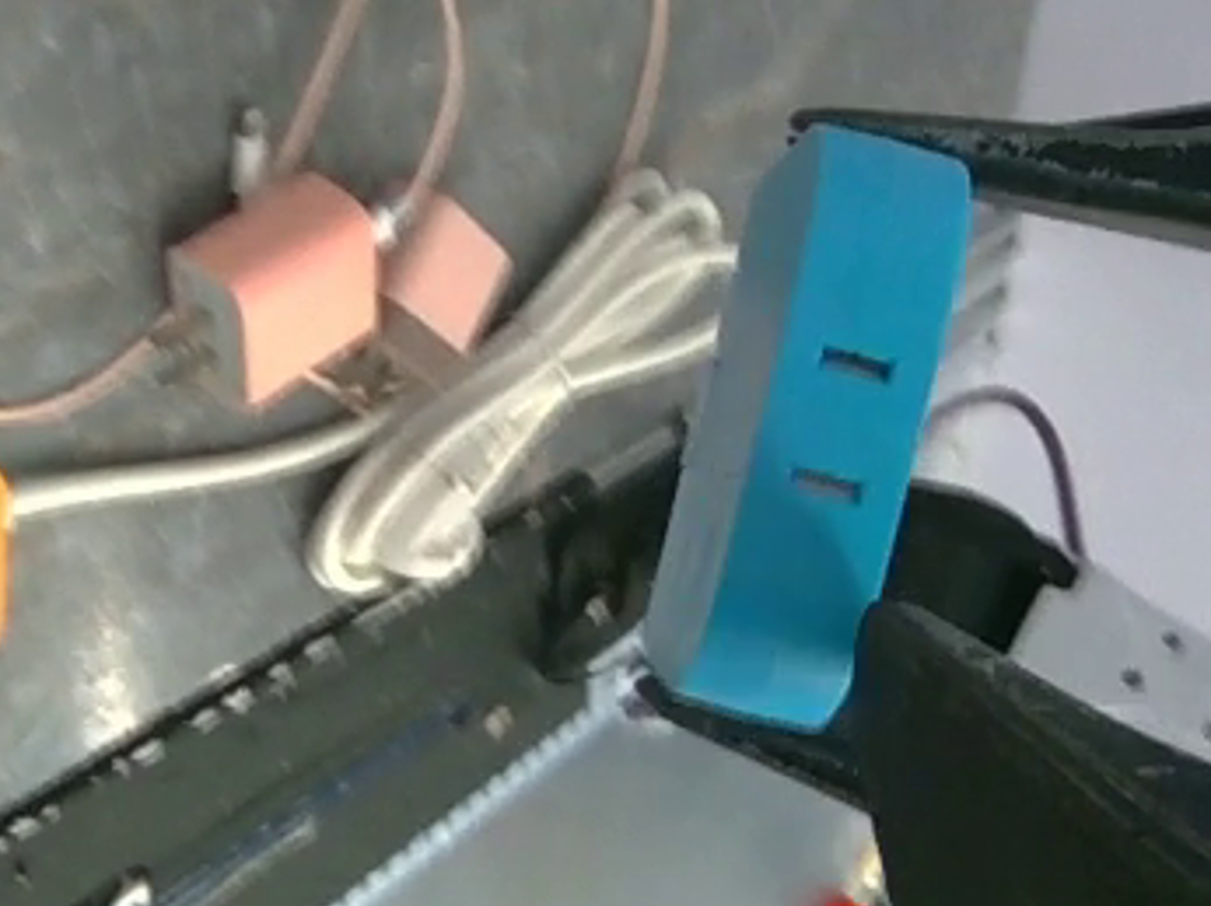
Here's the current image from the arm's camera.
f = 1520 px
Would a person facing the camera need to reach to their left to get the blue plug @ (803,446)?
Yes.
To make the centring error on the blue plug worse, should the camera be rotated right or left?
Left.
